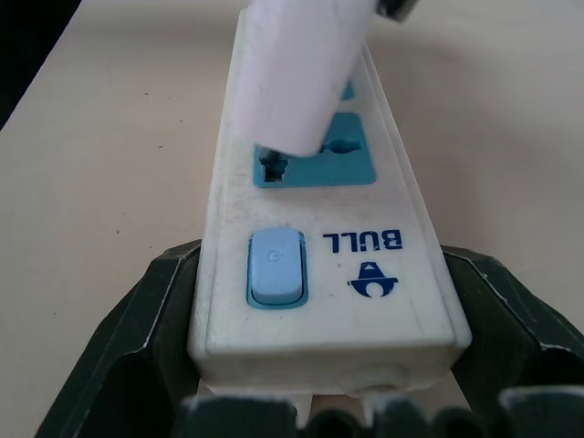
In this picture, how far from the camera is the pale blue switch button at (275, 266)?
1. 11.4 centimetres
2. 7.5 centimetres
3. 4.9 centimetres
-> 2
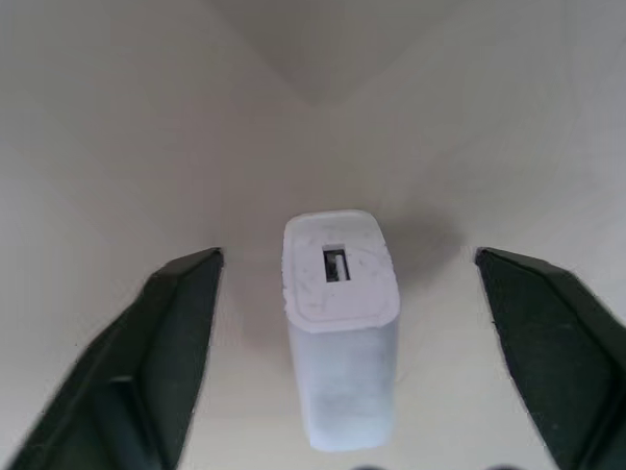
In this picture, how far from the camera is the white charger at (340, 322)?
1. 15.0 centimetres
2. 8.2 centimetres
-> 2
